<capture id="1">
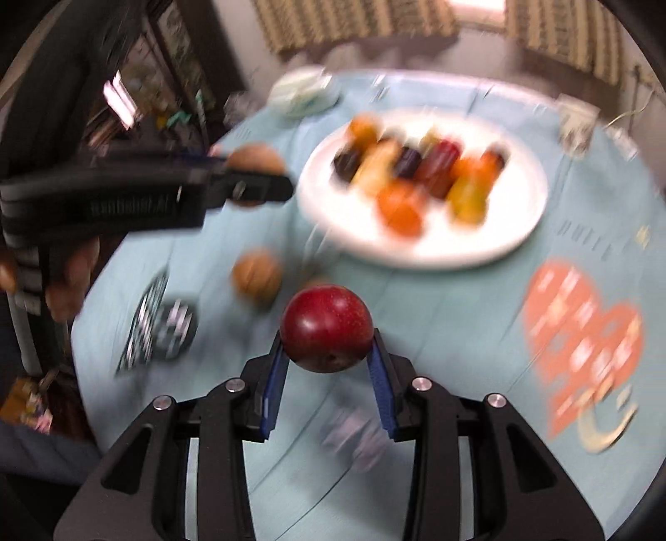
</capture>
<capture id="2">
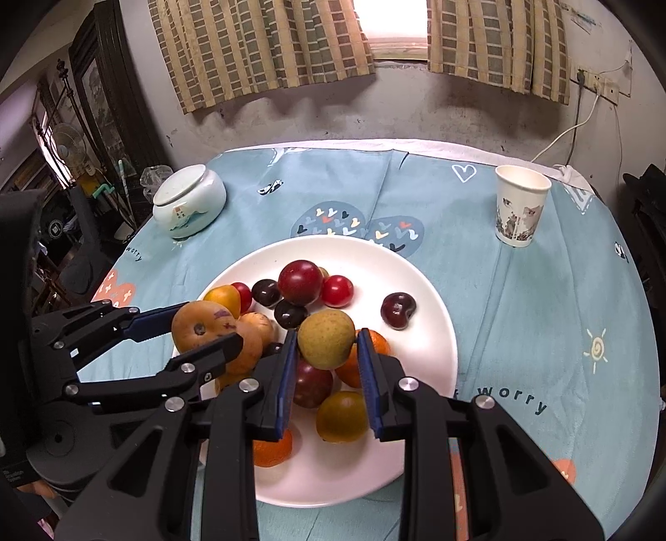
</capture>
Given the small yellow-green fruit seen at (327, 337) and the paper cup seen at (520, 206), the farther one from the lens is the paper cup.
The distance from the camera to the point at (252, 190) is 42 cm.
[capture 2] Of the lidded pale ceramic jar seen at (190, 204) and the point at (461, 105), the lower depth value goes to the lidded pale ceramic jar seen at (190, 204).
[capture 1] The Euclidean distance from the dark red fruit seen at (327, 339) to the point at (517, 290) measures 16 cm.
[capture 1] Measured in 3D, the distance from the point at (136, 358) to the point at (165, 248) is 16 cm.
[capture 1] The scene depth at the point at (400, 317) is 18 cm.
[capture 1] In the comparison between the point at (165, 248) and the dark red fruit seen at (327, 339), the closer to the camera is the dark red fruit seen at (327, 339).
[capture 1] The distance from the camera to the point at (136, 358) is 22 cm.
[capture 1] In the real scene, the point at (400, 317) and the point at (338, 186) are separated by 16 cm, point to point.
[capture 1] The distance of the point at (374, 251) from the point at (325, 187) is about 11 cm.
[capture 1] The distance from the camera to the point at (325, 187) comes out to 26 cm.
